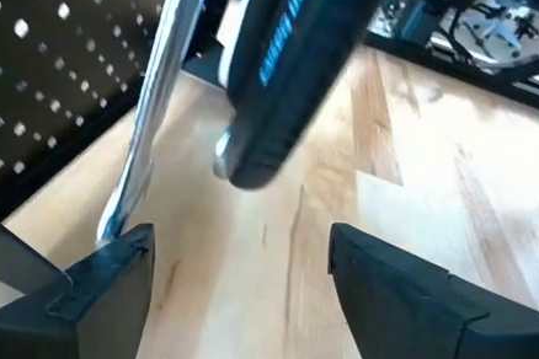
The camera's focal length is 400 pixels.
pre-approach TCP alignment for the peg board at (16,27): Left 3.2 in and up 2.2 in.
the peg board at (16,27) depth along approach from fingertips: 2.3 in.
